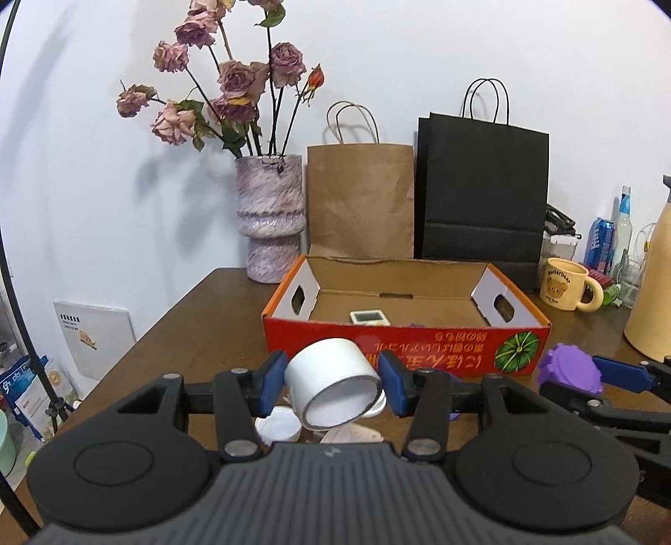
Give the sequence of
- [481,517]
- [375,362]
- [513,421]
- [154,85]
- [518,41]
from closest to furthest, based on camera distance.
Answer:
[481,517], [513,421], [375,362], [518,41], [154,85]

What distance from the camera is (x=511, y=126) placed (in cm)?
45.6

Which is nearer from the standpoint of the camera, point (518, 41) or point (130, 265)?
point (518, 41)

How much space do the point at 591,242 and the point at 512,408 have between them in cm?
81.3

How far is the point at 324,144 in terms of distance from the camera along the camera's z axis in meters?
0.599

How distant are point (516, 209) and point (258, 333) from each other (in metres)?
0.497

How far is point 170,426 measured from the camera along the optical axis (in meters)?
0.062

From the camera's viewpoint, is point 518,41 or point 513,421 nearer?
point 513,421

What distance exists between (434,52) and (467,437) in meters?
0.677

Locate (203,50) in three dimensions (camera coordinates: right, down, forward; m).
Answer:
(-0.294, -0.519, 0.521)

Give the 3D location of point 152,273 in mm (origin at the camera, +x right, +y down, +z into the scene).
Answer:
(-483, -16, 738)

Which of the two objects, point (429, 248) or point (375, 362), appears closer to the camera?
point (375, 362)

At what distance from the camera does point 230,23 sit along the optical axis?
0.495m

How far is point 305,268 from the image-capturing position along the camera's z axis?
505 mm

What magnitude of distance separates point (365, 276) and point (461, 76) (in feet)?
1.550

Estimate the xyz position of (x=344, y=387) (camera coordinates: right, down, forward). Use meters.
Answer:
(0.005, 0.050, 0.139)

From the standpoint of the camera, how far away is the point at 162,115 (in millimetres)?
387

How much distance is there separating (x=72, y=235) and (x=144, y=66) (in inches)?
21.67

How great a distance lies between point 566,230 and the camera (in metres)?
0.509

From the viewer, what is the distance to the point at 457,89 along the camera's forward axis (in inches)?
20.78

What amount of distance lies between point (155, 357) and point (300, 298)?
223 mm

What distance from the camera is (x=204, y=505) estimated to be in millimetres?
40

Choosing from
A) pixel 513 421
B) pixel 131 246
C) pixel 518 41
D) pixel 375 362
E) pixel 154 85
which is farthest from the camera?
pixel 131 246
